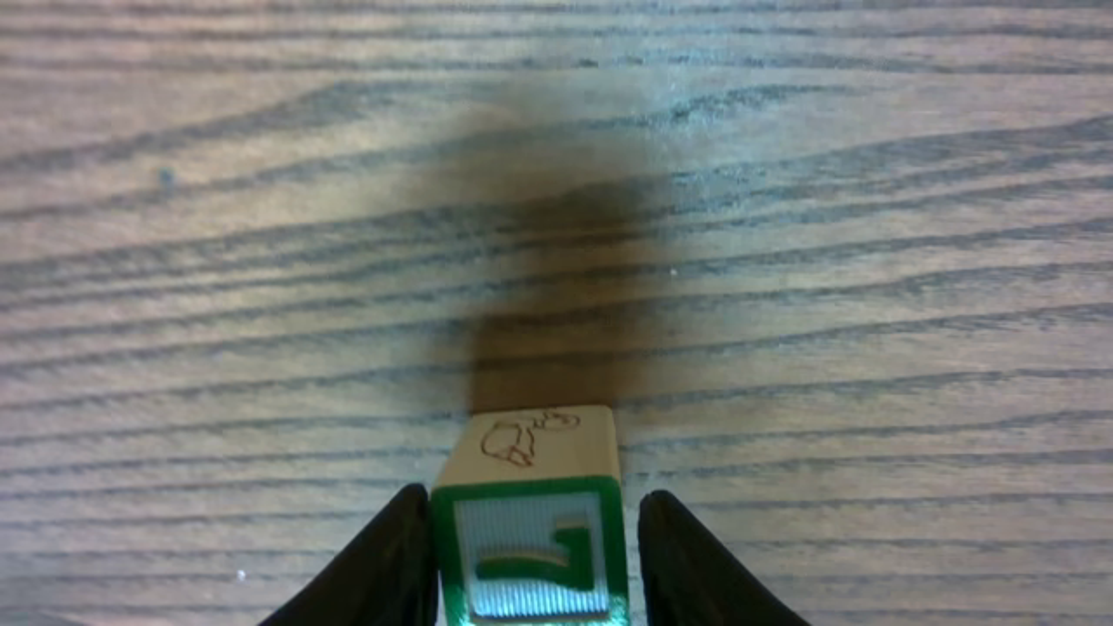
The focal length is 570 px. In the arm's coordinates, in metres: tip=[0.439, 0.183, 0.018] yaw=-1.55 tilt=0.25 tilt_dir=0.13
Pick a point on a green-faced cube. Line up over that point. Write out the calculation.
Green-faced cube: pixel (527, 496)
Spot straight below the gripper: (550, 517)
Gap right in the image ≈ -0.003 m
Gap up in the image ≈ 0.009 m
Image right, in the arm's axes = (cos(yaw), sin(yaw)) = (cos(-1.55), sin(-1.55)) = (0.021, -1.000)
Image up, in the arm's axes = (-sin(yaw), cos(yaw)) = (1.000, 0.021)
Move = gap right × image right + gap up × image up = -0.003 × (0.021, -1.000) + 0.009 × (1.000, 0.021) = (0.009, 0.003) m
Target = tip + move = (0.439, 0.183) + (0.009, 0.003) = (0.448, 0.186) m
Distance to move = √(0.009² + 0.003²) = 0.009 m
Lined up before the move (within 0.02 m)? 0.009 < 0.02, so yes
